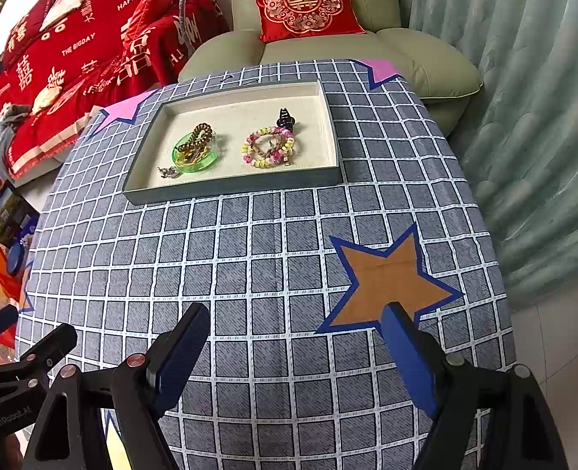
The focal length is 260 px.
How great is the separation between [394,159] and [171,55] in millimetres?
867

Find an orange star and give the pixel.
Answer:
[387, 284]

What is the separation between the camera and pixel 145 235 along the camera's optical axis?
30.4cm

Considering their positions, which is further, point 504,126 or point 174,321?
point 504,126

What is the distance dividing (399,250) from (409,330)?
19.7cm

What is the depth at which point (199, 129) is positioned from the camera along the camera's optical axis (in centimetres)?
34.1

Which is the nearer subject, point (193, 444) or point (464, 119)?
point (193, 444)

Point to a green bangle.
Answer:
(206, 164)

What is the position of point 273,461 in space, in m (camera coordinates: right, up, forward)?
(-0.017, -0.213, 0.178)

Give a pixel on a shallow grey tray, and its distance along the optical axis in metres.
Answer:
[233, 185], 0.304 metres

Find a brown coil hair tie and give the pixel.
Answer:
(199, 137)

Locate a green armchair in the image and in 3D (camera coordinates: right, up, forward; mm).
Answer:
[323,45], at (114, 652, 726)

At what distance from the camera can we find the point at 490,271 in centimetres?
23.9

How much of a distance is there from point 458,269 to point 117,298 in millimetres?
404

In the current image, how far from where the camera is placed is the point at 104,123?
18.33 inches

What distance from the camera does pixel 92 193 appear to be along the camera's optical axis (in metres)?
0.357

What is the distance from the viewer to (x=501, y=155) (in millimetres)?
583

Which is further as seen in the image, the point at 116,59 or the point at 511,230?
the point at 116,59

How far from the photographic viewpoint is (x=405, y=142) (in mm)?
345

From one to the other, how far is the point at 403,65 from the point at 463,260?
2.205 ft

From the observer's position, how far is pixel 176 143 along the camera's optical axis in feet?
1.155

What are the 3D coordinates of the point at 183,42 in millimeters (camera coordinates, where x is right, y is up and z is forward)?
(-396, 717, 722)
